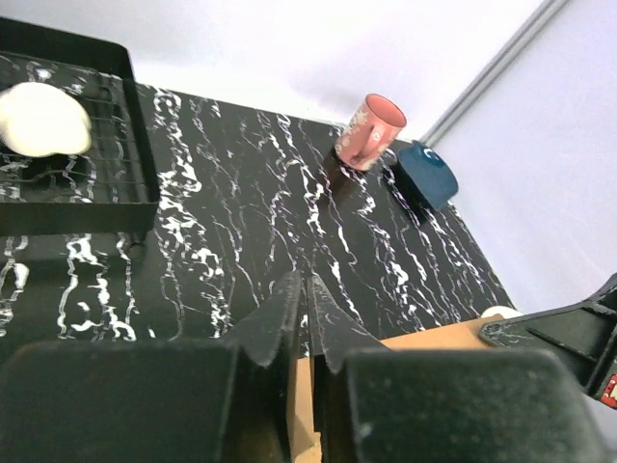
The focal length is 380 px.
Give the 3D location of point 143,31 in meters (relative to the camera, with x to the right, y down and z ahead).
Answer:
(-0.244, -0.298, 0.544)

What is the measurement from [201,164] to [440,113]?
0.625 m

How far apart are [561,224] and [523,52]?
1.193ft

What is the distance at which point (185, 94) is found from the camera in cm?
62.0

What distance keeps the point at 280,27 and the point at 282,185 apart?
0.845 ft

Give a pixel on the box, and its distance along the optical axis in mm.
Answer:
(439, 338), 300 mm

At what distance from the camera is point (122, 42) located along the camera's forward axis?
1.803ft

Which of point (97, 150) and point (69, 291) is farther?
point (97, 150)

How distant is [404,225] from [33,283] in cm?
55.7

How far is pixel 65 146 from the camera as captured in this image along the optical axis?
413 millimetres

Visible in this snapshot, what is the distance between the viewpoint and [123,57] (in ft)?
1.674

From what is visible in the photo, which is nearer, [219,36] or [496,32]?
[219,36]

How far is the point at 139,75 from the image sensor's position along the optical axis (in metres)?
0.586

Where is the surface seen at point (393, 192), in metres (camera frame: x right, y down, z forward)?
(0.165, -0.084, 0.741)

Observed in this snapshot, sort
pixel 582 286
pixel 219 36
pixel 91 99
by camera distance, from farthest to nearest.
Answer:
pixel 582 286 → pixel 219 36 → pixel 91 99

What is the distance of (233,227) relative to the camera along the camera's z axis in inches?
19.94

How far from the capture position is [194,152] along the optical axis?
21.71 inches

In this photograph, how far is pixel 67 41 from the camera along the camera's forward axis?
476 mm
